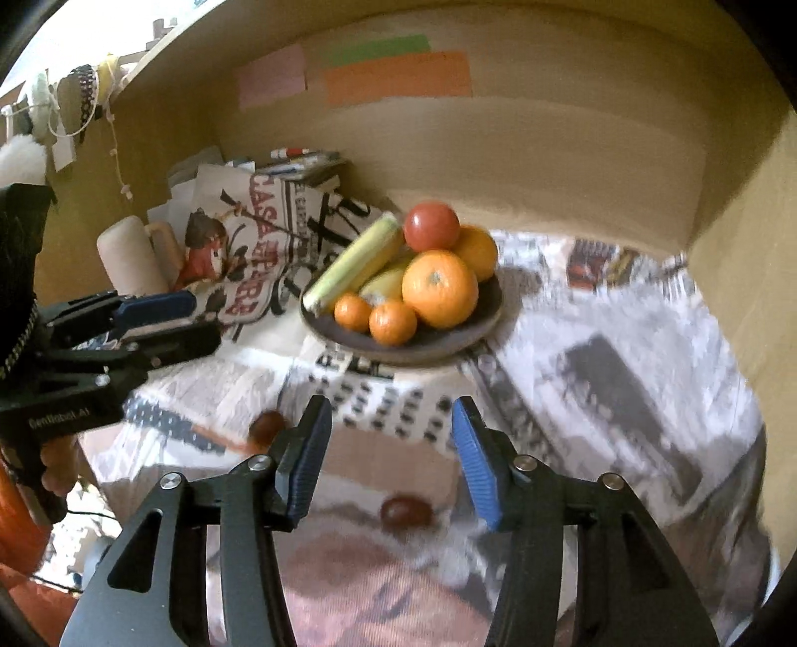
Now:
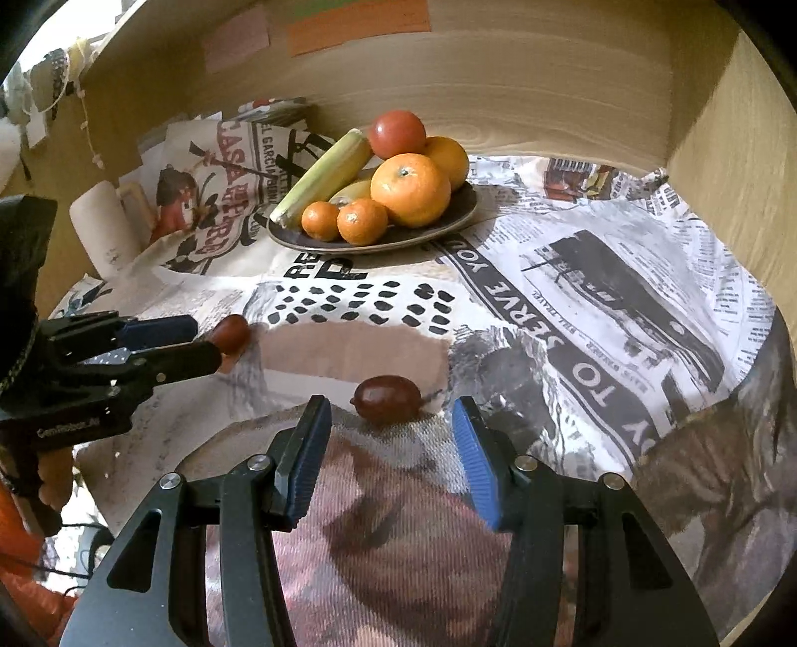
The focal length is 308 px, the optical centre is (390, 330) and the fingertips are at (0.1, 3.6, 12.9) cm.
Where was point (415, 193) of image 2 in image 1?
[445, 300]
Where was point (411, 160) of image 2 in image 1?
[444, 262]
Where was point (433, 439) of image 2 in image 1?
[439, 545]
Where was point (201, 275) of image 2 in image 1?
[232, 342]
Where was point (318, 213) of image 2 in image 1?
[351, 310]
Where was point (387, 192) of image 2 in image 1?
[418, 295]
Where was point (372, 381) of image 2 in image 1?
[394, 499]
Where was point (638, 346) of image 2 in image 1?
[623, 465]
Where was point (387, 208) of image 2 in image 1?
[417, 311]
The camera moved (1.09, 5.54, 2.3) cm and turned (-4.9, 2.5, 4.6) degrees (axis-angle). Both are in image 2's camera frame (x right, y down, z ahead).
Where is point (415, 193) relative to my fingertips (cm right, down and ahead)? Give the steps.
Match in image 1: (445, 300)
Lens distortion: too large to triangulate
Depth ≈ 21.0 cm
Right of the camera ≈ 1.8 cm
Down from the camera ≈ -10.0 cm
From the fingertips = (right, down, depth) − fingertips = (1.8, -10.0, 21.0) − (0.1, 3.6, 12.9) = (1.7, -13.6, 8.1) cm
Between the fingers? no
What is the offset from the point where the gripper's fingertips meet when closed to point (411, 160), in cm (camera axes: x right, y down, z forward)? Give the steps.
Match in image 1: (444, 262)
Lens distortion: too large to triangulate
Depth ≈ 21.4 cm
Right of the camera ≈ 1.7 cm
Down from the camera ≈ -13.3 cm
From the fingertips = (right, down, depth) − fingertips = (1.7, -13.3, 21.4) − (0.1, 3.6, 12.9) = (1.6, -16.9, 8.5) cm
Between the fingers? no
